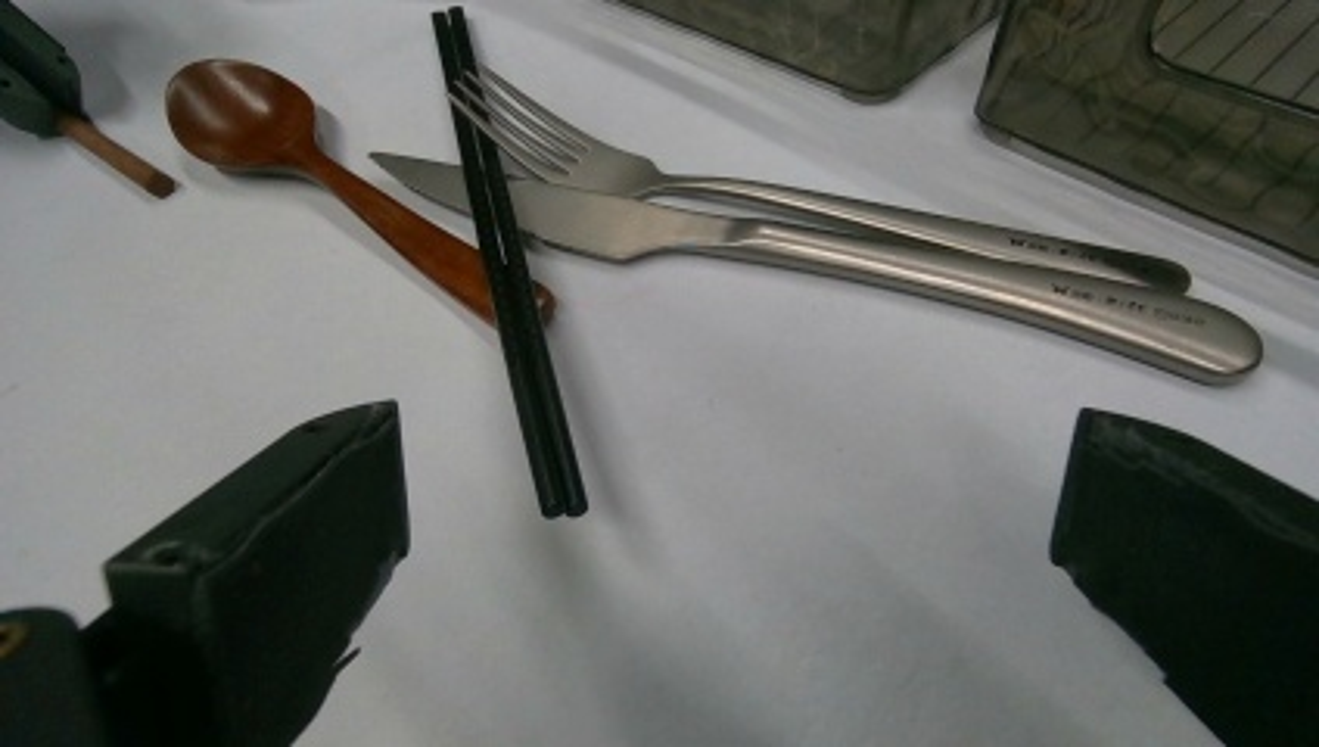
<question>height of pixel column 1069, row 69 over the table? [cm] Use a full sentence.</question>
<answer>Relative to the table, the height of pixel column 1069, row 69 is 2.4 centimeters.</answer>
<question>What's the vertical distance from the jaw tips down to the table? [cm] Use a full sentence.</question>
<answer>To bring its tips level with the table, the hand must descend 2.8 centimeters.</answer>
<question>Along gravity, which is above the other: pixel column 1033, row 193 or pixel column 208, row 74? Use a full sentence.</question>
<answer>Of pixel column 1033, row 193 and pixel column 208, row 74, pixel column 208, row 74 is higher.</answer>
